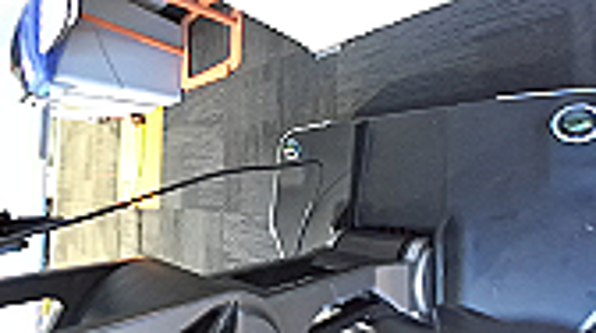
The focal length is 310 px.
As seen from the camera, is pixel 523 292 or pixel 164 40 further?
pixel 164 40

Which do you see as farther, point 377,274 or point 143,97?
point 143,97

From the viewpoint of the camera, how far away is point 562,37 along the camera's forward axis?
676mm

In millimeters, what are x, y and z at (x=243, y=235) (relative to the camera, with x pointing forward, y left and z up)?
(1319, 197, -283)

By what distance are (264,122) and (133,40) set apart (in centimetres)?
82.6

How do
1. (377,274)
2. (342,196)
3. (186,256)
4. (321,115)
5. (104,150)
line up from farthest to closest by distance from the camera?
1. (104,150)
2. (186,256)
3. (321,115)
4. (342,196)
5. (377,274)

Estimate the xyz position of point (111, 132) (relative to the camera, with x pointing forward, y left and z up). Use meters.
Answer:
(2.394, 1.376, 0.283)

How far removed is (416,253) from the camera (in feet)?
1.65

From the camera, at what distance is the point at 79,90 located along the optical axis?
1436 mm

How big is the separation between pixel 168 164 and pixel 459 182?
1572 mm

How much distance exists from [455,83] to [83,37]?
1.49 meters

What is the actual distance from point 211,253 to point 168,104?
878 millimetres

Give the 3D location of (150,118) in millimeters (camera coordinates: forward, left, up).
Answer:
(1960, 878, 321)

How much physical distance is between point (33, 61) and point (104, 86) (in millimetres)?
270

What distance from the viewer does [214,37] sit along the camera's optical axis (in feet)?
5.02

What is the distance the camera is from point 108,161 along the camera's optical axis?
2.40m

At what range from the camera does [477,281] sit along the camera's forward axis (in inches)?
20.26

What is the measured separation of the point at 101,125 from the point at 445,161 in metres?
2.72

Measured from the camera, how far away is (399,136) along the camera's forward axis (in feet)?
2.24

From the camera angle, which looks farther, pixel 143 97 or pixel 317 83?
pixel 143 97

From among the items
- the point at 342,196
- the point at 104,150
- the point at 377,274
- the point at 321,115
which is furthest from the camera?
the point at 104,150

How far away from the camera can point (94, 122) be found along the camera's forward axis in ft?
8.85

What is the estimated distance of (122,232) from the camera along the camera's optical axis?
212.9 centimetres
